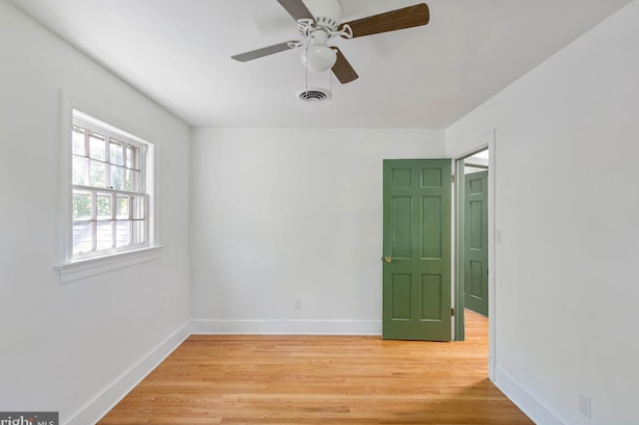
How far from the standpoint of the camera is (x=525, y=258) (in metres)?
2.09

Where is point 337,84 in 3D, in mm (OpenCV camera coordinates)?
(143, -1011, 2238)

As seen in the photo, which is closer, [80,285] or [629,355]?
[629,355]

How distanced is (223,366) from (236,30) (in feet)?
8.91

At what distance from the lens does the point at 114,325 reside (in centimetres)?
213

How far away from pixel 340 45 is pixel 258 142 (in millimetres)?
1917

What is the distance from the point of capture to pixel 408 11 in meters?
1.15

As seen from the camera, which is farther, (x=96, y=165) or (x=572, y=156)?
(x=96, y=165)

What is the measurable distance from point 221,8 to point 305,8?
528 mm

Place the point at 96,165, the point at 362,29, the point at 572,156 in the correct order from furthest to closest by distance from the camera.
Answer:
the point at 96,165
the point at 572,156
the point at 362,29

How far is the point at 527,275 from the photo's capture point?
81.5 inches

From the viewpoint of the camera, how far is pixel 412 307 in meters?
3.25

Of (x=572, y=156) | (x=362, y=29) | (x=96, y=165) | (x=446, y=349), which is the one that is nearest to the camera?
(x=362, y=29)

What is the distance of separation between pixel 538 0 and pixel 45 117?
263cm

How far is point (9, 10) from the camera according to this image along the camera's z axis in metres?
1.40

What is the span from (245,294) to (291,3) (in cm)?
302

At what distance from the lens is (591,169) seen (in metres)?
1.58

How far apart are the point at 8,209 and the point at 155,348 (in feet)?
5.92

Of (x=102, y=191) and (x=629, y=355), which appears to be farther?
(x=102, y=191)

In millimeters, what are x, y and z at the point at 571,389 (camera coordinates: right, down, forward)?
(1519, 1065, 1699)

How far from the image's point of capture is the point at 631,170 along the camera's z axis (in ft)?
4.52

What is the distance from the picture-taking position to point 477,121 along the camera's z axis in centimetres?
272

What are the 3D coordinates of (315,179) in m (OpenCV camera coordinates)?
(-0.05, -0.40, 3.42)
